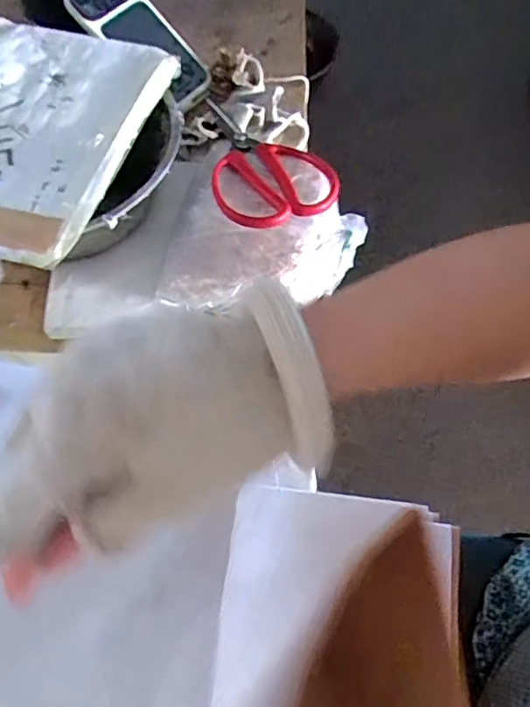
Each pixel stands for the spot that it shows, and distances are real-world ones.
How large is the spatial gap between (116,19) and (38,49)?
3.47 inches

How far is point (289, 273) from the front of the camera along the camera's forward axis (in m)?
0.42

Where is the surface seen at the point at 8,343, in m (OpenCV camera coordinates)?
(-0.211, -0.008, 0.460)

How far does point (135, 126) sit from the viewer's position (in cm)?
45.2

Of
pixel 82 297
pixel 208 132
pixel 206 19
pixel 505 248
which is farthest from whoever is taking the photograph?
pixel 206 19

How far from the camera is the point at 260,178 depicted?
44.7 cm

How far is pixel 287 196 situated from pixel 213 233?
64 mm

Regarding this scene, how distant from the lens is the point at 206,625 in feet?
1.03

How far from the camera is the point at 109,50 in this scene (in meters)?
0.50

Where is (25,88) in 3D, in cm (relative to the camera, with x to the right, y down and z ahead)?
(-20.4, -22.5, 47.7)

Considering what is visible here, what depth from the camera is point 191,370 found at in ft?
0.62

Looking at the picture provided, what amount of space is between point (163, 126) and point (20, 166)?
13.4 centimetres

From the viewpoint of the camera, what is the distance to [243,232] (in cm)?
42.6

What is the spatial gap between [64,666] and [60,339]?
0.796 ft

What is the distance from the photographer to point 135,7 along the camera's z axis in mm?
558

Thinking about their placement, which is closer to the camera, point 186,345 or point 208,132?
point 186,345

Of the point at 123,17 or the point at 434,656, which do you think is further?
the point at 123,17

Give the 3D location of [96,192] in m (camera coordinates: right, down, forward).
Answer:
(-0.126, -0.120, 0.418)

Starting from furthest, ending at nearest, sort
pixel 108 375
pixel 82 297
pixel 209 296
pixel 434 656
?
pixel 82 297, pixel 209 296, pixel 434 656, pixel 108 375

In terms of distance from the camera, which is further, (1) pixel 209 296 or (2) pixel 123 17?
(2) pixel 123 17

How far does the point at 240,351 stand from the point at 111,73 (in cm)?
39.1

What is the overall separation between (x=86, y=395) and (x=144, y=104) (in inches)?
14.43

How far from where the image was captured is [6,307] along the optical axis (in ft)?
1.55
